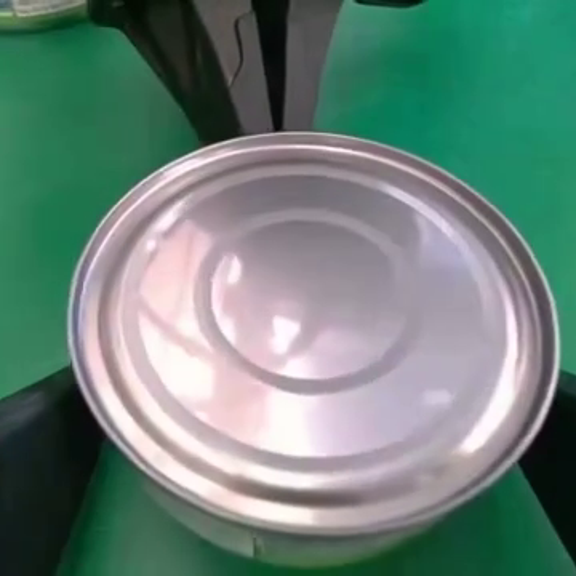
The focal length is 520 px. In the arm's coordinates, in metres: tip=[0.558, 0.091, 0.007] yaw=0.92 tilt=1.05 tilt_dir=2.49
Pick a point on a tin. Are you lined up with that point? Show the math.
Tin: pixel (316, 335)
Going straight down, the gripper lands at: (310, 378)
Gap right in the picture ≈ -0.002 m
Gap up in the picture ≈ -0.008 m (measured parallel to the ground, though from here the point appears above the landing spot)
Picture right, in the arm's axes = (cos(yaw), sin(yaw)) = (cos(0.92), sin(0.92)) = (0.606, 0.796)
Picture up, in the arm's axes = (-sin(yaw), cos(yaw)) = (-0.796, 0.606)
Move = gap right × picture right + gap up × picture up = -0.002 × (0.606, 0.796) + (-0.008) × (-0.796, 0.606) = (0.005, -0.006) m
Goal = tip + move = (0.558, 0.091) + (0.005, -0.006) = (0.563, 0.085) m
Distance to move = √(0.005² + (-0.006)²) = 0.008 m
Lined up (within 0.02 m)? 0.008 < 0.02, so yes
